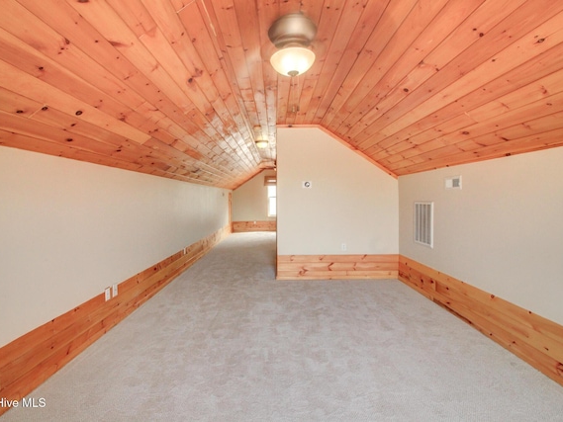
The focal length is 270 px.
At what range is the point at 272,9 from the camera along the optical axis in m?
1.43

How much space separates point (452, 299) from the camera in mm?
2978

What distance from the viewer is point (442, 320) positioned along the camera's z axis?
9.14 ft

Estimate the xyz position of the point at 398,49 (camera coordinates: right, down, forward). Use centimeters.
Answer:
(70, -98, 168)

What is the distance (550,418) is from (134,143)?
340 cm

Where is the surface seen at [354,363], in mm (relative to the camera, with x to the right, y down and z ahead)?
(543, 1138, 2062)

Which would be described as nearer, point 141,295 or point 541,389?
point 541,389

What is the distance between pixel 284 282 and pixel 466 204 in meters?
2.48

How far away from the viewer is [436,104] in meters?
2.08

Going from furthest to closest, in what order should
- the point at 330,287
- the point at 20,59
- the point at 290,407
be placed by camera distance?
the point at 330,287 → the point at 290,407 → the point at 20,59

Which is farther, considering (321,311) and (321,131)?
(321,131)

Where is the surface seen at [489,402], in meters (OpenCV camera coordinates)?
(1.23, 1.14, 1.66)

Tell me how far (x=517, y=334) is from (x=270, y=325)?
202 cm

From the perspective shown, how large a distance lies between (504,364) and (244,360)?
1.91 metres

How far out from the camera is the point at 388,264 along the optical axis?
4.23 metres

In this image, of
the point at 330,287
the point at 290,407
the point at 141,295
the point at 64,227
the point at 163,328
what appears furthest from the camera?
the point at 330,287

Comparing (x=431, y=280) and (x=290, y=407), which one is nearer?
(x=290, y=407)

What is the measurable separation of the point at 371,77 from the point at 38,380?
3.15 meters

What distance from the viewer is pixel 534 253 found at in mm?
2093

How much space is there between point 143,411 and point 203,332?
98cm

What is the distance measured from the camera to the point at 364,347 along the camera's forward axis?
7.51 feet

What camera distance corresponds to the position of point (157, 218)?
12.4ft

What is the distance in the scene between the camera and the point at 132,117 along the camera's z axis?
1971 mm
